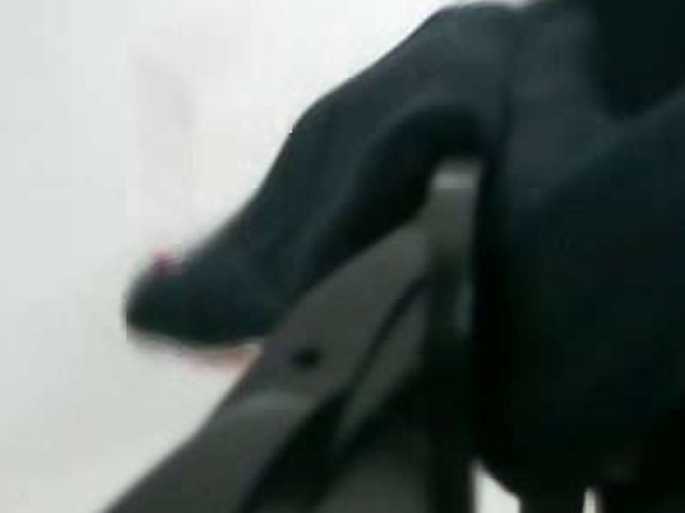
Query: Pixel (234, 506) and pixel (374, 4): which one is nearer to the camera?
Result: pixel (234, 506)
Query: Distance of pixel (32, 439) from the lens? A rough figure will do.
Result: 46 centimetres
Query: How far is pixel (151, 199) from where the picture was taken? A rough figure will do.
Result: 46 centimetres
